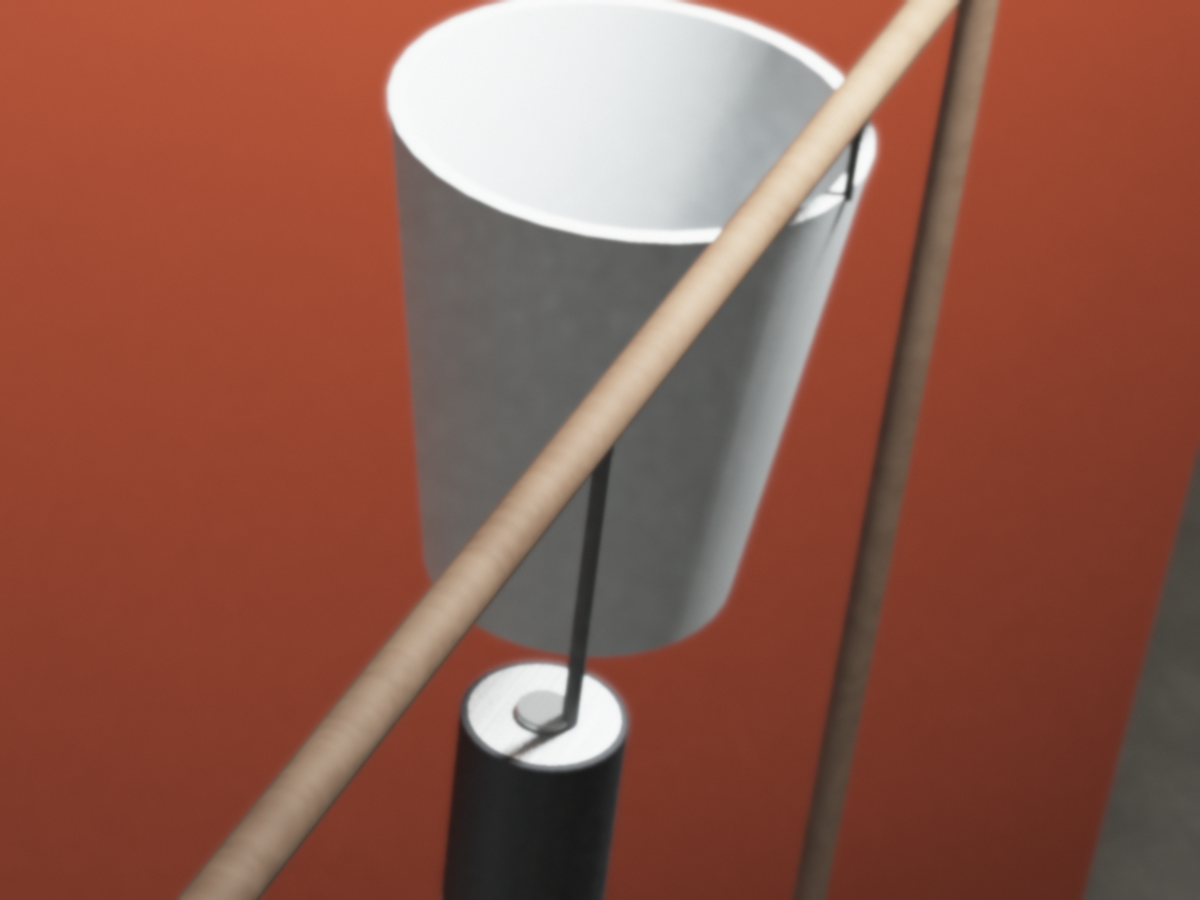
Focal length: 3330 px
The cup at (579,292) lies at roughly 56.1 centimeters from the camera.
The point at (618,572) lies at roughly 60.5 centimeters from the camera.
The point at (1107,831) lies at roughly 208.9 centimeters from the camera.
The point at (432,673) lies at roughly 42.2 centimeters from the camera.
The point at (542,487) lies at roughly 45.1 centimeters from the camera.
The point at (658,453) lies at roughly 58.6 centimeters from the camera.
